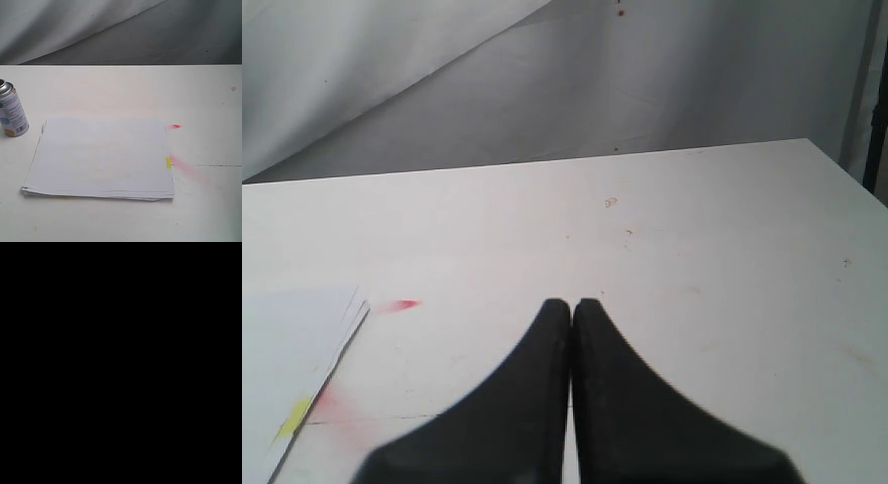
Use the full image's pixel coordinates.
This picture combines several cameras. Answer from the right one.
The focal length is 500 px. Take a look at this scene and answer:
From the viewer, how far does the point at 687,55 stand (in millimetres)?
888

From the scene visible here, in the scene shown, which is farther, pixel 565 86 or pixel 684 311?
pixel 565 86

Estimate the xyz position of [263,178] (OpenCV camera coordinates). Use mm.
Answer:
(-576, -82, 961)

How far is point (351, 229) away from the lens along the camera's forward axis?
57.0 centimetres

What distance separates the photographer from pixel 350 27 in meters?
0.82

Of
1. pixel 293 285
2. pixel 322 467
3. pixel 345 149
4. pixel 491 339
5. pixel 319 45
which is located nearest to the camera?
pixel 322 467

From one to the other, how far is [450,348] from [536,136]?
627 mm

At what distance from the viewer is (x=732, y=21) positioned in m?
0.86

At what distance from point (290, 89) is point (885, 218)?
35.63 inches

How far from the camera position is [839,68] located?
906 millimetres

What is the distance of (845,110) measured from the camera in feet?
3.10

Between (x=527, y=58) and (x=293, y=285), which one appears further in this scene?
(x=527, y=58)

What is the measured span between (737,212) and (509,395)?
1.636ft

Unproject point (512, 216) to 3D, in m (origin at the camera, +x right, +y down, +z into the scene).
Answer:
(-0.058, -0.006, 0.562)

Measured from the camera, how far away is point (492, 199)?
1.981 ft

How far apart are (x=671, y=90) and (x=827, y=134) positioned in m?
0.32

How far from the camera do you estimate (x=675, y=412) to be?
0.07 meters
